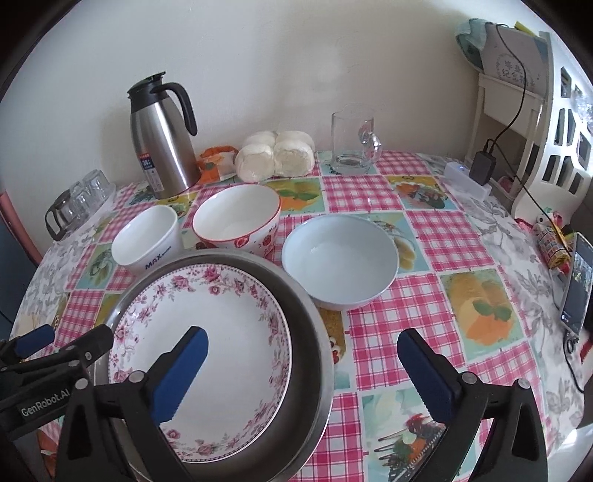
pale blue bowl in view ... Yes
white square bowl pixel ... <146, 241>
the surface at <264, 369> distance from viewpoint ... 6 in
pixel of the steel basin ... <315, 334>
